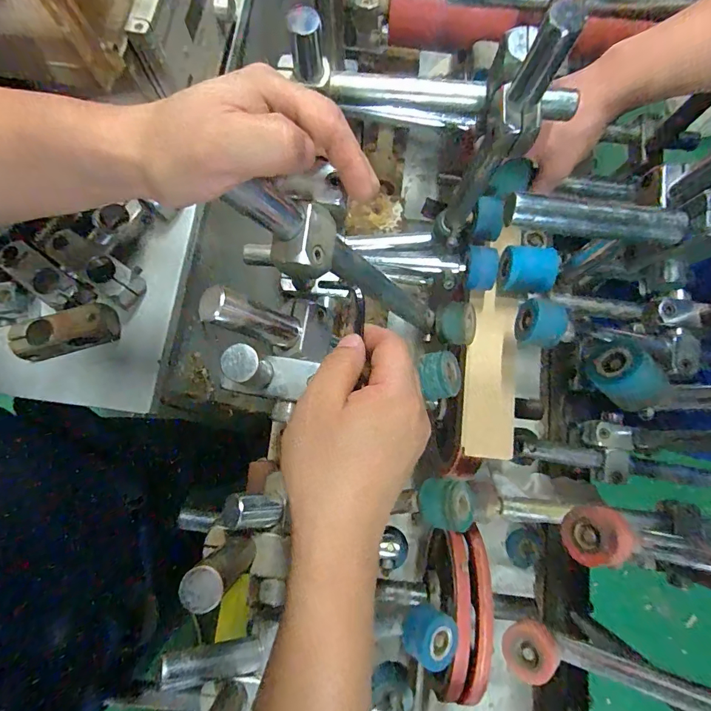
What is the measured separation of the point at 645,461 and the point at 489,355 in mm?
230

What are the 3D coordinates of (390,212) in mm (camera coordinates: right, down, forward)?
(50, -207, 589)

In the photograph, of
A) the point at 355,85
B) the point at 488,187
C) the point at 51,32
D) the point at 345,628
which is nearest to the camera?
the point at 345,628

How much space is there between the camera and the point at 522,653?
1.321 ft

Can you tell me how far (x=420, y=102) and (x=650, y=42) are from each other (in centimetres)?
20.5

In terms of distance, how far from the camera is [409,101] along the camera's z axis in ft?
1.188

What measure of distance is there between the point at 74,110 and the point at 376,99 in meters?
0.239

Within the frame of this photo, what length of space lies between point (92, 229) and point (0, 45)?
0.145 m

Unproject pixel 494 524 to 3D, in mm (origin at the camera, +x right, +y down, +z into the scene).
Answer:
(236, 287, 693)

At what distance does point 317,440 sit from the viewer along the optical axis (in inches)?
8.49

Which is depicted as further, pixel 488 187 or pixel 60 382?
pixel 488 187

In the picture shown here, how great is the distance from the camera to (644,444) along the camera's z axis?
1.613ft

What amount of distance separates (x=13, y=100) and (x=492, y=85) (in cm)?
32.8

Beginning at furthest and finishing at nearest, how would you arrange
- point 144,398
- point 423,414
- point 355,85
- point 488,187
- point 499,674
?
point 499,674 → point 488,187 → point 144,398 → point 355,85 → point 423,414

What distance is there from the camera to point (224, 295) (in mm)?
252

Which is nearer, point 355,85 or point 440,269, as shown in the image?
point 355,85

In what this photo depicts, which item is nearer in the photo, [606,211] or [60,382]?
[606,211]

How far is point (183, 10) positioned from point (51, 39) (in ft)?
0.463

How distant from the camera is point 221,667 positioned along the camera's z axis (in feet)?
1.049

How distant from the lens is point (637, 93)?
37.3 cm

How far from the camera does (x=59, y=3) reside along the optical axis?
0.249 meters

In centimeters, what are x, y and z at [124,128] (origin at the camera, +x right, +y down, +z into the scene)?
(-11.9, -11.7, 21.0)

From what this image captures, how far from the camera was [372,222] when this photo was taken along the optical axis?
590 millimetres
